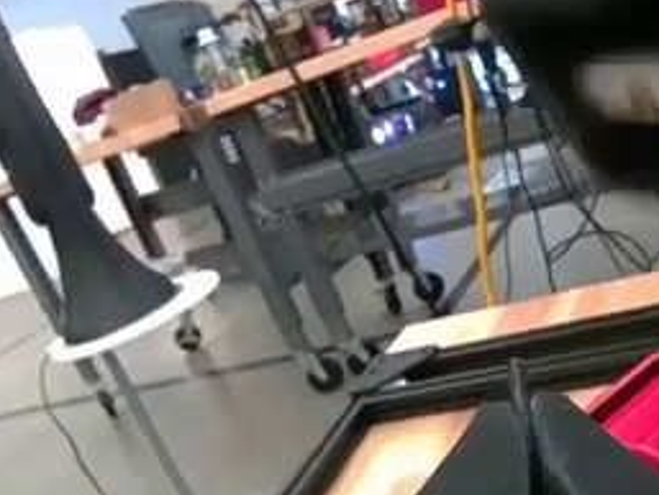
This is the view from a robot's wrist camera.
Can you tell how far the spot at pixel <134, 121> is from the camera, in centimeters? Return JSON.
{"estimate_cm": 260.9}

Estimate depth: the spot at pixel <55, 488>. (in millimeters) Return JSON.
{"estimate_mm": 2910}

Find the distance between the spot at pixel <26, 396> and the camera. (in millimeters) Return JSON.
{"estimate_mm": 4067}

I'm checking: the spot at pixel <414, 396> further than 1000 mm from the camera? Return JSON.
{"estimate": false}

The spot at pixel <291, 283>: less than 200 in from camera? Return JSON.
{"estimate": true}

